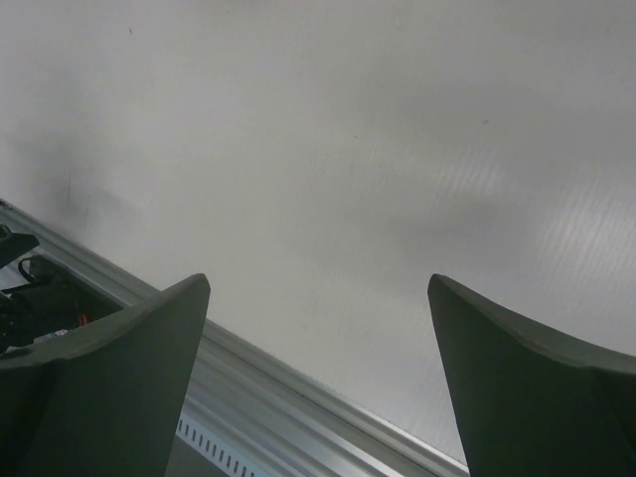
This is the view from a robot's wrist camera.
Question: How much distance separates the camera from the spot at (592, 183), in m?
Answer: Approx. 0.259 metres

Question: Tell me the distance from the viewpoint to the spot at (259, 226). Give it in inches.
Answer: Approx. 14.8 inches

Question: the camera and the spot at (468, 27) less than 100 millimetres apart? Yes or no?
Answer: No

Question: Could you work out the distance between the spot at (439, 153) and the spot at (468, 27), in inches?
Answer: Approx. 3.6 inches

